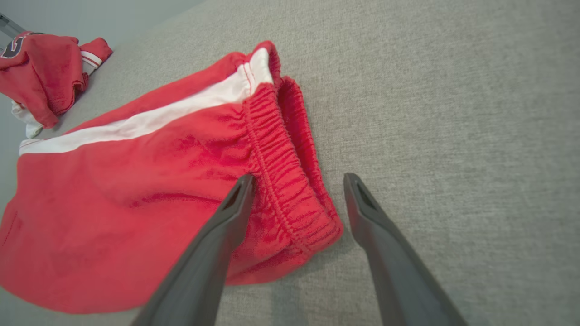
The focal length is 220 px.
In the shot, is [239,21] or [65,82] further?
[65,82]

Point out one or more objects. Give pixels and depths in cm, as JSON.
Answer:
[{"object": "red cloth", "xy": [113, 190], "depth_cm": 15.5}]

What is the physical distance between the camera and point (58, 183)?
186 millimetres

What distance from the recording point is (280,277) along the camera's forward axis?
11.1 cm

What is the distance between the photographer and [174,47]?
268mm

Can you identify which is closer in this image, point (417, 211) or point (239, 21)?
point (417, 211)

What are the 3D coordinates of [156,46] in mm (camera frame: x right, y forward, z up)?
(-180, 294, 156)

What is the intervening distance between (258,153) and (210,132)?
1.39 inches

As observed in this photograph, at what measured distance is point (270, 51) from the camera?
0.12 meters

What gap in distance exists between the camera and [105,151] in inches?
6.88

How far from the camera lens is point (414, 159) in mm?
112

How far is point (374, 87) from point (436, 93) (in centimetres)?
3.4

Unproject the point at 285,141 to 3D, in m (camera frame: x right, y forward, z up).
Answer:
(-0.002, 0.107, 0.010)

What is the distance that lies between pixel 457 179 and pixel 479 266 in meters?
0.04

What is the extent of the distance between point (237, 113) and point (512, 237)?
0.448 ft

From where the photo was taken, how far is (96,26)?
677 millimetres

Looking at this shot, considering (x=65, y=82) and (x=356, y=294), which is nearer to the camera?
(x=356, y=294)

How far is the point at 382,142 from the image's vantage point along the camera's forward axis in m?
0.12
